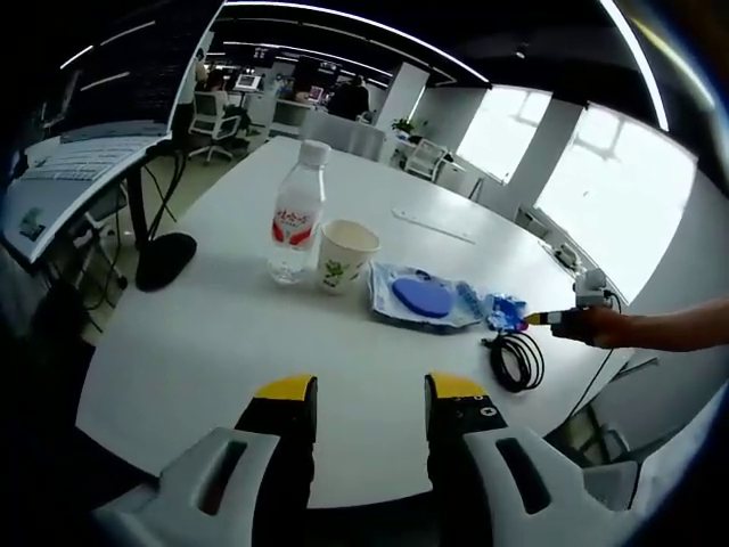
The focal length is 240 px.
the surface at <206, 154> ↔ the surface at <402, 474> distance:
3470mm
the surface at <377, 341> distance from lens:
286mm
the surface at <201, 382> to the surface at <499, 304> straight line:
500mm
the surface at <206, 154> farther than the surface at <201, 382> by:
2127mm
